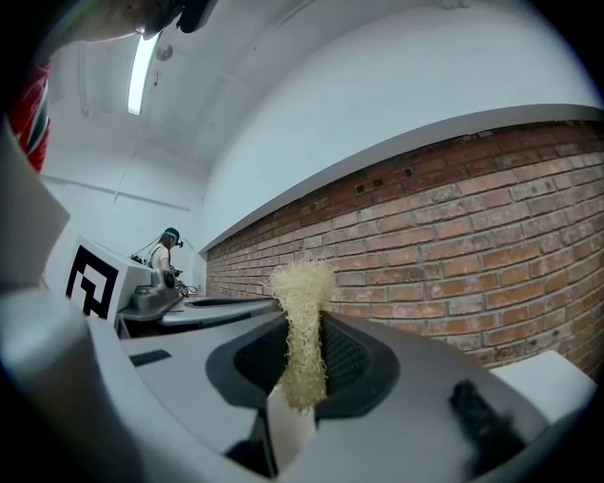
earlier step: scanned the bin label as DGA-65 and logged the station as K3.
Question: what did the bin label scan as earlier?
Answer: the bin label scanned as DGA-65.

Question: which is nearer, the point at (x=322, y=143) or the point at (x=262, y=149)
Answer: The point at (x=322, y=143)

Question: How far from the camera would you say the point at (x=345, y=182) is in mm?
Answer: 603 mm

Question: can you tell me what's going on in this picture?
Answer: it's a wide fisheye view of a pale, stringy, fibrous bundle over a dark-edged opening in a grey surface, with a brick wall alongside and a person wearing something on their head in the background.

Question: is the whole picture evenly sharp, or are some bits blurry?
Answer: no, some bits are blurry, especially the parts close to the camera around the edges.

Question: Out of the straw-coloured scrubber at (x=303, y=282) and the point at (x=194, y=157), which is closer in?
Answer: The straw-coloured scrubber at (x=303, y=282)

Question: Which is nearer in depth, the point at (x=254, y=124) or the point at (x=318, y=363)?
Answer: The point at (x=318, y=363)

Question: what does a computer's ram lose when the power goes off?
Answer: the data stored in it

